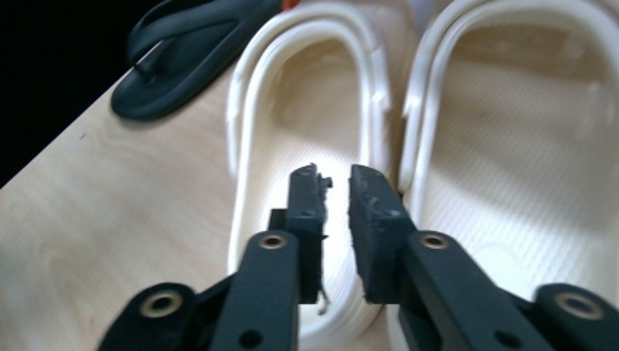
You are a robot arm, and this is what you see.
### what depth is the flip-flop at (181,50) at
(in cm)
37.2

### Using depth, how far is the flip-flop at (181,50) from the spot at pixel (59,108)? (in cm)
25.3

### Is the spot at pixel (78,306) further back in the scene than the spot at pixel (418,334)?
yes

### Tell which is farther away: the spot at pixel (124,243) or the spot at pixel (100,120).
spot at pixel (100,120)

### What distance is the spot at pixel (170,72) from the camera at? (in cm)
36.1

